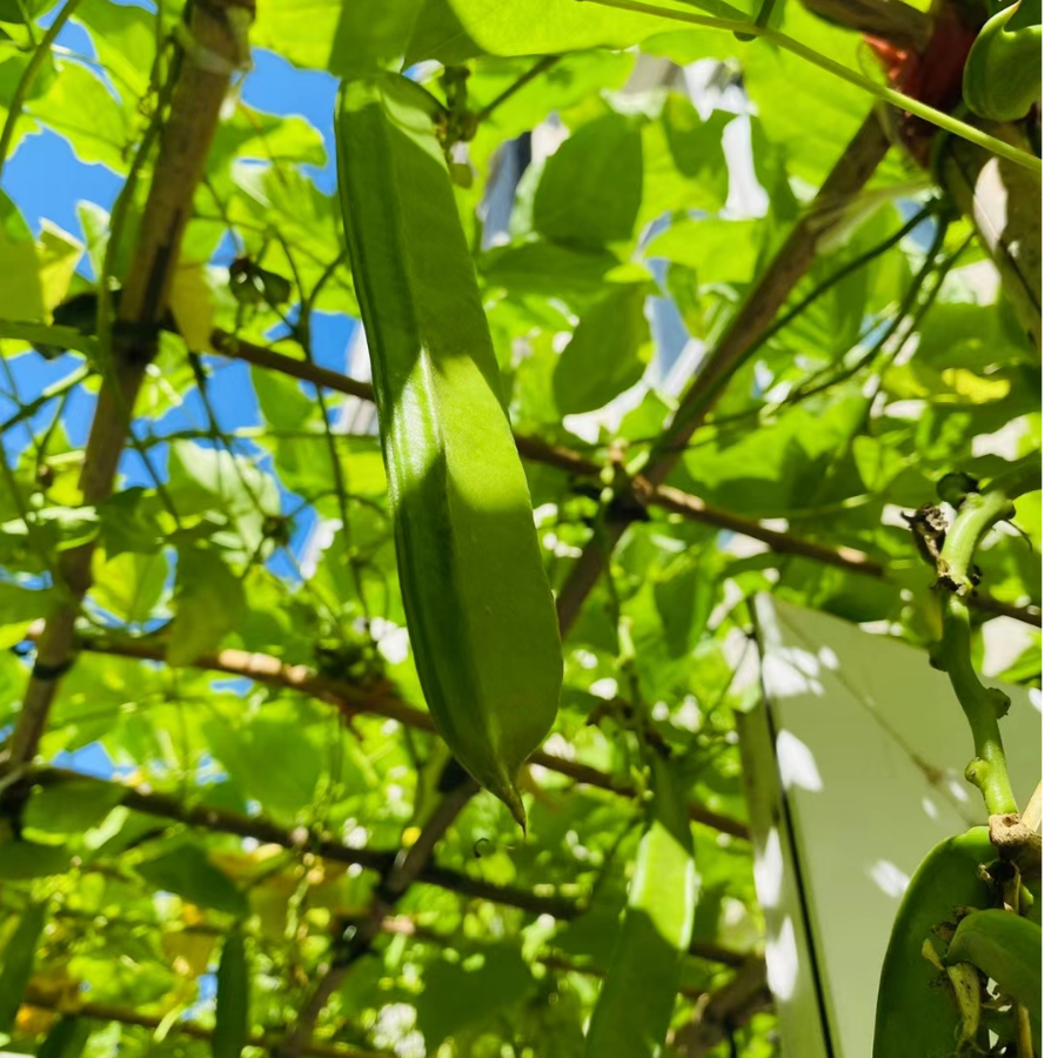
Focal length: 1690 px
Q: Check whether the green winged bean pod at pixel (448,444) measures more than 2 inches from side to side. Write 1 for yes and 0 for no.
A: 0
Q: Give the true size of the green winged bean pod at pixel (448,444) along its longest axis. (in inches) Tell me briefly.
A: Looks like 9.6 inches.
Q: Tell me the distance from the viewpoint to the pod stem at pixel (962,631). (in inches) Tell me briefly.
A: Maybe 23.4 inches.
